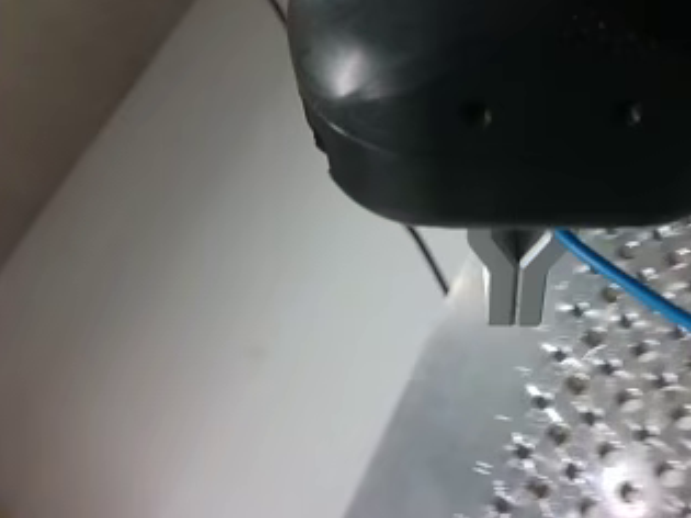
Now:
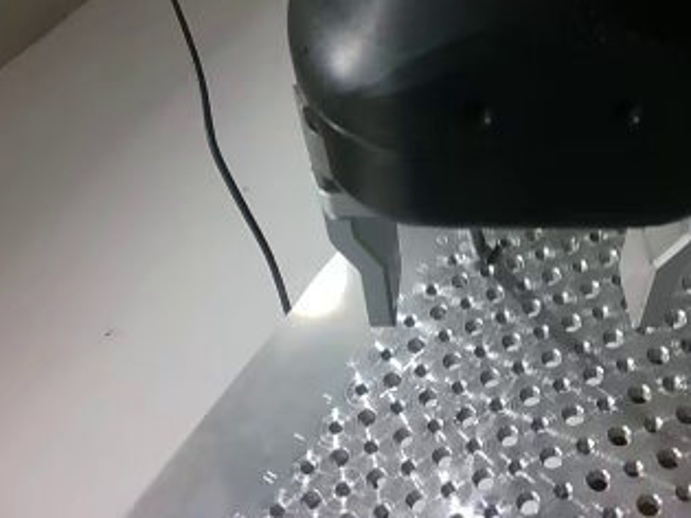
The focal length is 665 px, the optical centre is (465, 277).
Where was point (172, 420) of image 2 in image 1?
[329, 423]
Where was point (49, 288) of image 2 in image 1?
[194, 319]
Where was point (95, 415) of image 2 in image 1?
[259, 430]
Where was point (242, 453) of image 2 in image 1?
[443, 445]
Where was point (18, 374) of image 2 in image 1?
[183, 403]
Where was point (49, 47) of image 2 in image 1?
[145, 95]
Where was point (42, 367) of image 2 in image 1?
[203, 393]
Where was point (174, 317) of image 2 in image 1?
[311, 325]
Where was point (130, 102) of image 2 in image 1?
[228, 129]
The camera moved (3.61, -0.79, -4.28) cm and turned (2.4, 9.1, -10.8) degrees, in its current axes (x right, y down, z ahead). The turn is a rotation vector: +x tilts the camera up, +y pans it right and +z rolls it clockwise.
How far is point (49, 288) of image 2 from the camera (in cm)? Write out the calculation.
In image 1: (194, 319)
Lens distortion: small
With the camera's turn undone = (194, 319) rotated by (-2.4, -9.1, 10.8) degrees = (55, 285)
Shift in x = 55 - 49 = 6 px, too small to triangulate
Depth by eye ≈ 140.9 cm
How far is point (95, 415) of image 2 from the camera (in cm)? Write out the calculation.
In image 1: (259, 430)
Lens distortion: small
With the camera's turn undone = (259, 430) rotated by (-2.4, -9.1, 10.8) degrees = (103, 416)
Shift in x = 103 - 95 = 8 px, too small to triangulate
Depth by eye ≈ 119.1 cm
